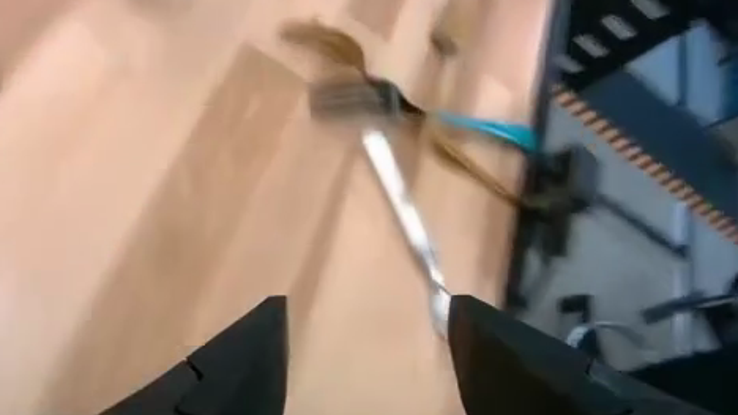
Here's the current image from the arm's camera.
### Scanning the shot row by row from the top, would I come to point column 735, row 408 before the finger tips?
no

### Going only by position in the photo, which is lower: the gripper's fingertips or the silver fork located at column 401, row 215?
the gripper's fingertips

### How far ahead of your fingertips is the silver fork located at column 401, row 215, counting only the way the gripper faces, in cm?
22.2

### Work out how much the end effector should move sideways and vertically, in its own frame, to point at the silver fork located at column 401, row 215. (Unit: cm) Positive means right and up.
[4.0, -4.9]

